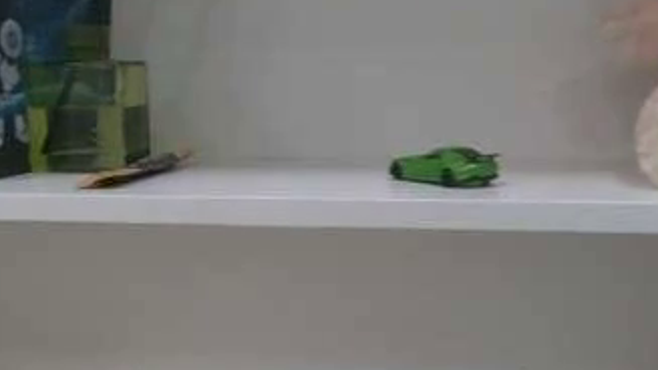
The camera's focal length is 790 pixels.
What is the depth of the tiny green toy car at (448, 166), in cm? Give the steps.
Actual size ≈ 7.5 cm
Opposite edges: (391, 166), (498, 166)
Apparent size = 498 − 391 = 107 px
Depth = focal length × actual size / apparent size = 790 × 7.5 / 107 = 55.4 cm
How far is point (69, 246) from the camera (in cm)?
79.3
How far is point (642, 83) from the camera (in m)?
0.655
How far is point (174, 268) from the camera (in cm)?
77.4
